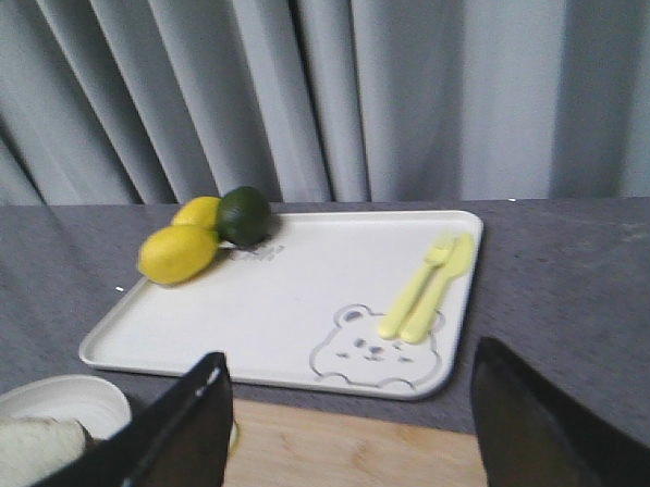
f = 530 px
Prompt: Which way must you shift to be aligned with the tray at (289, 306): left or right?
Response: Left, no doubt.

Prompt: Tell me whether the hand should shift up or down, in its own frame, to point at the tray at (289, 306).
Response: To aim directly at the tray at (289, 306), the end effector must shift, in its own frame, down.

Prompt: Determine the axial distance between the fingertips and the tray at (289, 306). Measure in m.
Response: 0.392 metres along the approach axis.

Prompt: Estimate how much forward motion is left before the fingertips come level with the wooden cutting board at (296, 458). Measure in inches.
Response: The wooden cutting board at (296, 458) is 8.1 inches ahead.

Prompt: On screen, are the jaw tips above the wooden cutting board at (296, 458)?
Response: Yes.

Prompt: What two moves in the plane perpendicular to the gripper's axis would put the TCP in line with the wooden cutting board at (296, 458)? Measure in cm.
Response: To center the wooden cutting board at (296, 458) on the tool axis, the gripper moves 3.9 centimetres left and 21.0 centimetres down.

